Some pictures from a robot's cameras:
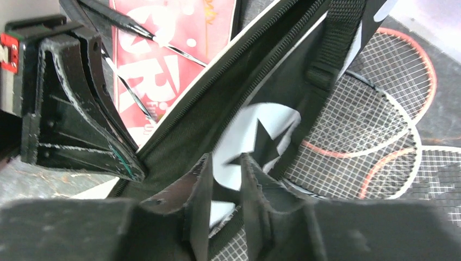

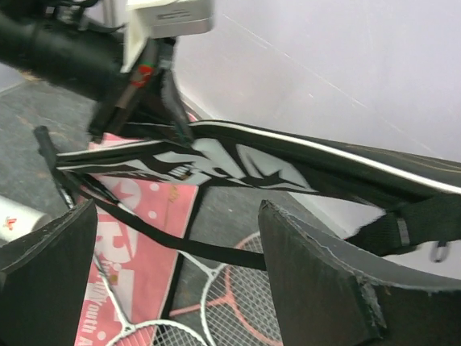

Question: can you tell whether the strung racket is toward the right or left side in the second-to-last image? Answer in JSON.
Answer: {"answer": "right"}

